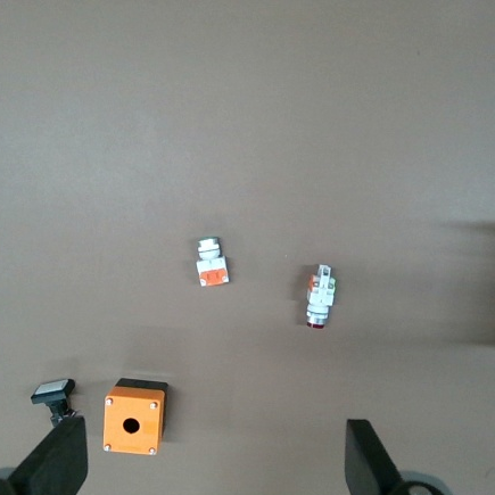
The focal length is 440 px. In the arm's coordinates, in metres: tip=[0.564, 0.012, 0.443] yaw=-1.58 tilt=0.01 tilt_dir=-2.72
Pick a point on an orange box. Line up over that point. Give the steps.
Orange box: at (134, 404)
Going straight down, the gripper lands at: (235, 290)
Gap right in the picture ≈ -0.133 m
Gap up in the picture ≈ -0.139 m
Picture right, in the arm's axes = (cos(yaw), sin(yaw)) = (cos(-1.58), sin(-1.58)) = (-0.009, -1.000)
Picture up, in the arm's axes = (-sin(yaw), cos(yaw)) = (1.000, -0.009)
Move = gap right * picture right + gap up * picture up = -0.133 * (-0.009, -1.000) + (-0.139) * (1.000, -0.009) = (-0.138, 0.134) m
New position = tip + move = (0.564, 0.012) + (-0.138, 0.134) = (0.426, 0.146) m
Distance to move = sqrt((-0.138)^2 + 0.134^2) = 0.192 m
Already lined up (within 0.02 m)? 0.192 >= 0.02, so no
